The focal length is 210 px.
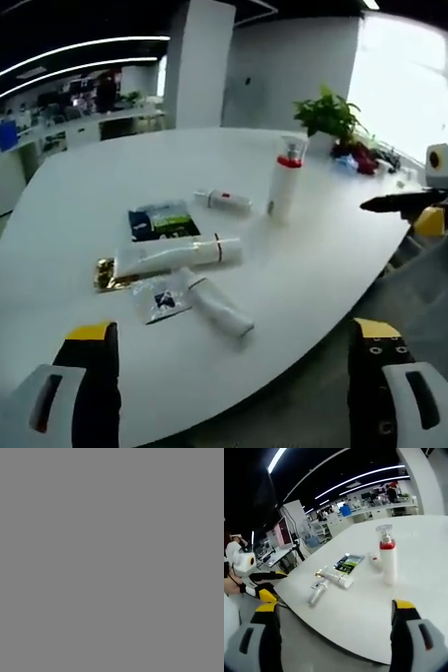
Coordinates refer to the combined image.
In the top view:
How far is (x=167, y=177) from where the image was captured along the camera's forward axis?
539 millimetres

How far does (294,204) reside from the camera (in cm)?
47.8

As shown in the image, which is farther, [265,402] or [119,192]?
[119,192]

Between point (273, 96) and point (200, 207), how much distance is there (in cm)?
283.3

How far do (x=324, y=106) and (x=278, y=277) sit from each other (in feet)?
3.206

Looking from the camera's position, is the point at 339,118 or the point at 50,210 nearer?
the point at 50,210

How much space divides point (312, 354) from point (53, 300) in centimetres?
34.9

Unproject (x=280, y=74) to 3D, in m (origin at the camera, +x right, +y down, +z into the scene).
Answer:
(0.754, -2.086, 2.278)

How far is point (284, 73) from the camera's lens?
2.218m

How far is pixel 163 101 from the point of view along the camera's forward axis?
8.471ft

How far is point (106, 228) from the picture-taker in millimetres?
345

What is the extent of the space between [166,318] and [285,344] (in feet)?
0.469

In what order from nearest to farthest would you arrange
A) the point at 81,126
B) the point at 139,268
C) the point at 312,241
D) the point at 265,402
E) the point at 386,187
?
the point at 265,402
the point at 139,268
the point at 312,241
the point at 386,187
the point at 81,126

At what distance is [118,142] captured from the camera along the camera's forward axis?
2.836 ft

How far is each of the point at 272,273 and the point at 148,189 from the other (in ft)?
1.152

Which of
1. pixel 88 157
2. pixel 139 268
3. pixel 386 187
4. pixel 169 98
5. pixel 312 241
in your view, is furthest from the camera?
pixel 169 98

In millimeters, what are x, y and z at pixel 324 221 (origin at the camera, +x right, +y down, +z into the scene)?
(223, -8, 428)

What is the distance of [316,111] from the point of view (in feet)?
2.892

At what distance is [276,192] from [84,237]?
360mm

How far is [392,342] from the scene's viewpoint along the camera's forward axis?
63 mm

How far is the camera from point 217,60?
7.158ft

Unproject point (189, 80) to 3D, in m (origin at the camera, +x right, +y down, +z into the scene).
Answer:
(-0.446, -1.870, 2.221)

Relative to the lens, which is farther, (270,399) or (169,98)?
(169,98)
